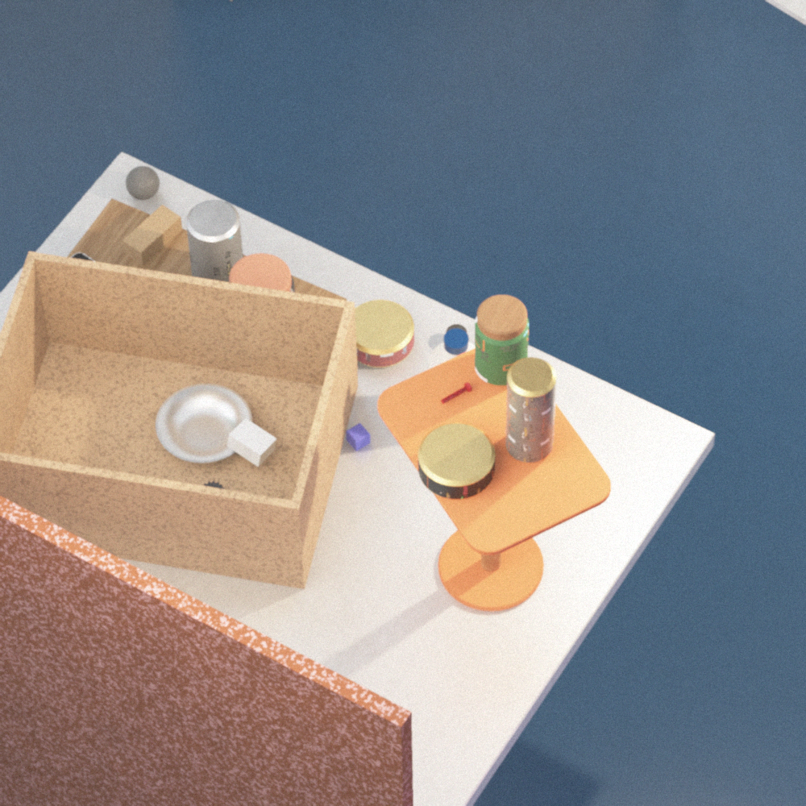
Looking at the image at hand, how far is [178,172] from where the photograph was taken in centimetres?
491.8

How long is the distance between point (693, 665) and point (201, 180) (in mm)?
1144

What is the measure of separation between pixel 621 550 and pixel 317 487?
0.368 meters

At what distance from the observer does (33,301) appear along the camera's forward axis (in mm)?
3778

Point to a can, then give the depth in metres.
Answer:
(530, 409), 3.380 metres

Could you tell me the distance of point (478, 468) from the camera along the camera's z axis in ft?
11.228

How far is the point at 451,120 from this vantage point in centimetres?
497.4

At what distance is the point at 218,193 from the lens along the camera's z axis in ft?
16.056

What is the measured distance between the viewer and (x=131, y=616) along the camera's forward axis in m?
3.265

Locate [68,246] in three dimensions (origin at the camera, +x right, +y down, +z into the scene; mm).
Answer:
(-426, -199, 3980)

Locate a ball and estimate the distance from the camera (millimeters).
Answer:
(142,183), 3989 millimeters

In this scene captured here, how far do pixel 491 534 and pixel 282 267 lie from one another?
0.555 metres

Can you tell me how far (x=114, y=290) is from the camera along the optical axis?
3771mm

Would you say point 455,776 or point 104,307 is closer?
point 455,776

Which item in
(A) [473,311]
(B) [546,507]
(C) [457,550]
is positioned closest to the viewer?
(B) [546,507]

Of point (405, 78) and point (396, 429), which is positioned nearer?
point (396, 429)

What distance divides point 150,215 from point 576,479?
796 mm

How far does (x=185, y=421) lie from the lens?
3.810 meters

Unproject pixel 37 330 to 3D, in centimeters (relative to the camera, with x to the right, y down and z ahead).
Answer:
(-44.6, -8.9, 381.9)
